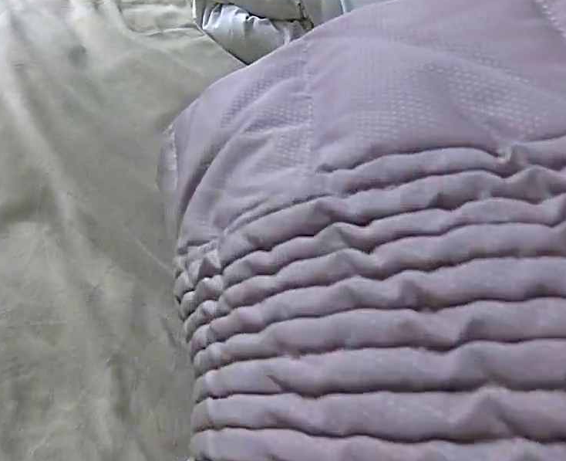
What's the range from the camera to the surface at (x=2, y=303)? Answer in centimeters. approximately 15.0 cm
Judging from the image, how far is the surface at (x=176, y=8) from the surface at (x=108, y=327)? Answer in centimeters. approximately 75.7 cm
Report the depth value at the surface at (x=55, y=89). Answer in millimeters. approximately 287 mm
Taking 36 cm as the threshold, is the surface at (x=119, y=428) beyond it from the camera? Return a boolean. false
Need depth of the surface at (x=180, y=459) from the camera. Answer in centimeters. approximately 15.2 cm
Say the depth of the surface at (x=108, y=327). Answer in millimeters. approximately 176 mm
